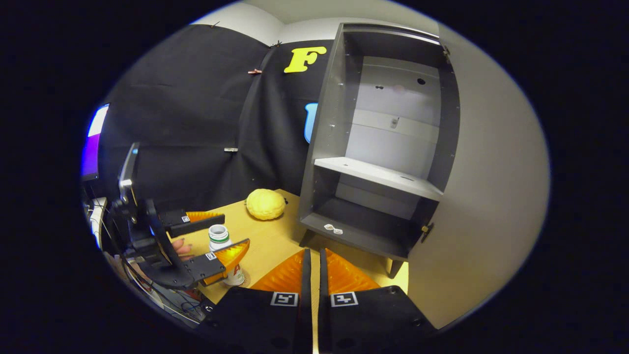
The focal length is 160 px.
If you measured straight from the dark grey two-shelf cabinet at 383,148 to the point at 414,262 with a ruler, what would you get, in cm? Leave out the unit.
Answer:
43.3
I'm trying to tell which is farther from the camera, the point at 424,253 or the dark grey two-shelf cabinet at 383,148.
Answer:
dark grey two-shelf cabinet at 383,148
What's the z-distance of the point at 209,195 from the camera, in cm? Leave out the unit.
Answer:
83.0
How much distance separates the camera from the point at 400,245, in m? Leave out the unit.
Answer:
0.374
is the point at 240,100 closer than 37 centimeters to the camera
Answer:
No.
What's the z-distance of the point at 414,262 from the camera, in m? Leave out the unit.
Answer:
0.260
